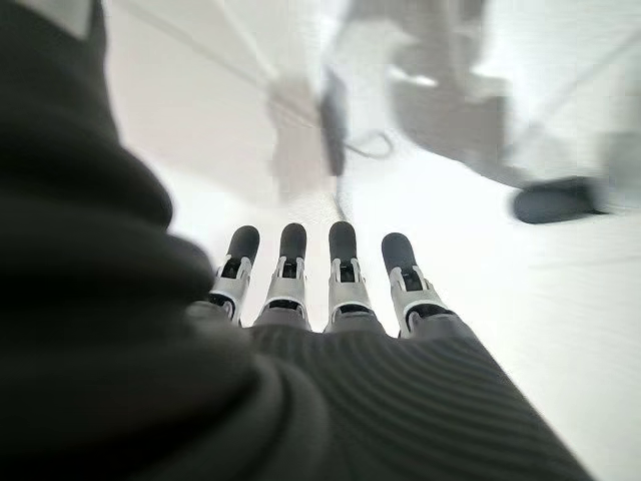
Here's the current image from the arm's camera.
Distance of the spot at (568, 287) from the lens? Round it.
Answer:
47 cm.
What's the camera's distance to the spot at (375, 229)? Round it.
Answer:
55 cm.
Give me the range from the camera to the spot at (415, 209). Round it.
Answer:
52 cm.
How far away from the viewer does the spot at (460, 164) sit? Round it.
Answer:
48 cm.
